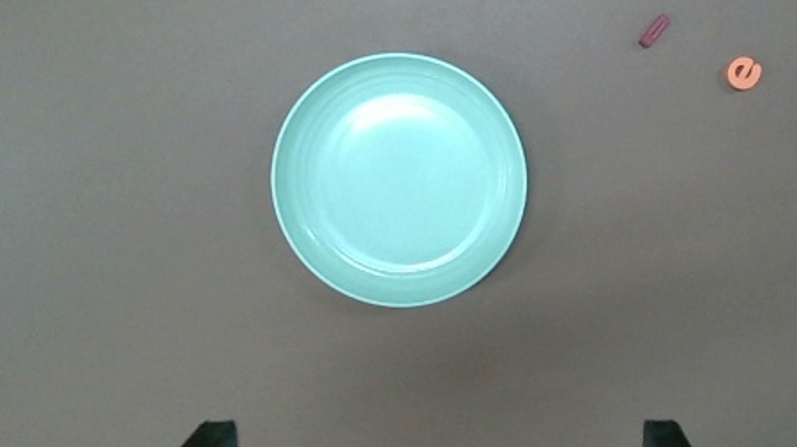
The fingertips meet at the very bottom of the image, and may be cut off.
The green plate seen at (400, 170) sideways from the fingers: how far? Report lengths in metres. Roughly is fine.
0.06 m left.
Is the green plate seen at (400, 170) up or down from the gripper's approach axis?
Up.
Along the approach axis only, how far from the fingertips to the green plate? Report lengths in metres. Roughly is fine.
0.39 m.
